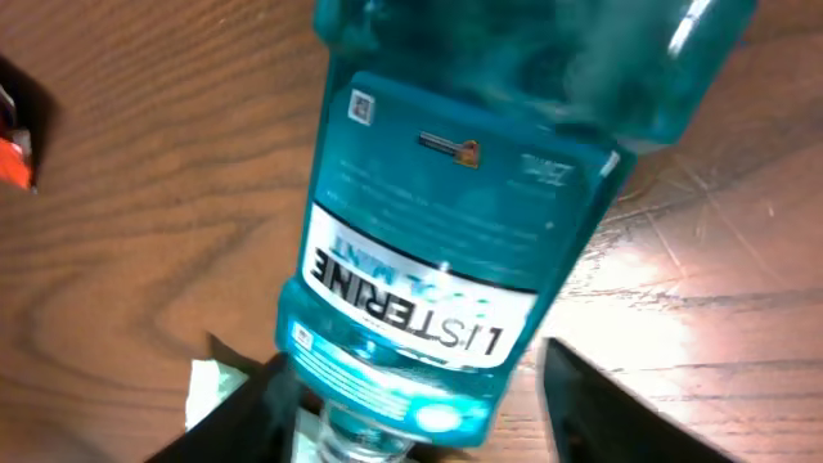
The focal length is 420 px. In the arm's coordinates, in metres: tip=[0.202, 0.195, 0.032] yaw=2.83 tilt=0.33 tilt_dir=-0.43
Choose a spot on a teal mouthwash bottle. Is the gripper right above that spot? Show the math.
Teal mouthwash bottle: at (490, 91)
Where the gripper would land: (455, 284)
Gap right in the picture ≈ 0.013 m
Gap up in the picture ≈ 0.063 m
Picture right, in the arm's axes = (cos(yaw), sin(yaw)) = (cos(2.83), sin(2.83)) = (-0.952, 0.307)
Picture up, in the arm's axes = (-sin(yaw), cos(yaw)) = (-0.307, -0.952)
Move = gap right × picture right + gap up × picture up = 0.013 × (-0.952, 0.307) + 0.063 × (-0.307, -0.952) = (-0.032, -0.056) m
New position = tip + move = (0.202, 0.195) + (-0.032, -0.056) = (0.170, 0.139) m
Length of the move = √((-0.032)² + (-0.056)²) = 0.064 m
Lined up (within 0.02 m)? 0.064 ≥ 0.02, so no
